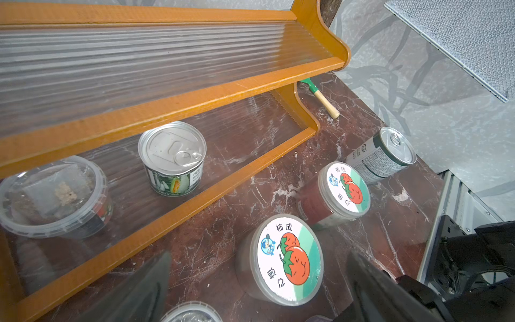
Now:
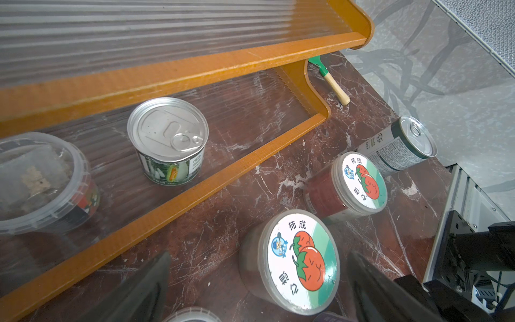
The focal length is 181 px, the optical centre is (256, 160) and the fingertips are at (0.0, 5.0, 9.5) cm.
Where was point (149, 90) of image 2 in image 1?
[157, 120]
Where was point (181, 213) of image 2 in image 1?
[183, 220]
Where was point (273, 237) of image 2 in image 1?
[262, 238]
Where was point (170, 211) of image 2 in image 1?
[174, 218]
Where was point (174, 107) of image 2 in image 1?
[177, 128]
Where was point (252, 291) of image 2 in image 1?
[247, 291]
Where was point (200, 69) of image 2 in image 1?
[197, 101]
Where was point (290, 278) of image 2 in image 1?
[277, 273]
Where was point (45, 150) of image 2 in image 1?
[73, 169]
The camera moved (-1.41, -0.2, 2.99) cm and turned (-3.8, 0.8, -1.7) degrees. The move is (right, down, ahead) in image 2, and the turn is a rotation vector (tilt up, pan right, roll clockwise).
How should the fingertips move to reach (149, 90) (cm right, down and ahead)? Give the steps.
In image 1: (157, 120)
Lens distortion: small, but non-square pixels can throw off triangulation
Estimated depth ≈ 10.3 cm
Right of the camera ≈ -6.1 cm
Down from the camera ≈ -3.7 cm
From the fingertips = (right, down, depth) - fingertips = (-6.1, -3.7, 10.3) - (0.0, 5.0, 9.5) = (-6.1, -8.7, 0.8) cm
Between the fingers? no
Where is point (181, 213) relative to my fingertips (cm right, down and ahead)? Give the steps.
In image 1: (183, 220)
Lens distortion: small
Corrected for the turn = (183, 220) rotated by (3.8, -0.8, 1.7) degrees = (180, 205)
Disparity in y = 205 - 213 = -8 px, too small to triangulate
Estimated depth ≈ 20.7 cm
Right of the camera ≈ -8.6 cm
Down from the camera ≈ 5.7 cm
From the fingertips = (right, down, depth) - fingertips = (-8.6, 5.7, 20.7) - (0.0, 5.0, 9.5) = (-8.6, 0.7, 11.2) cm
Between the fingers? no
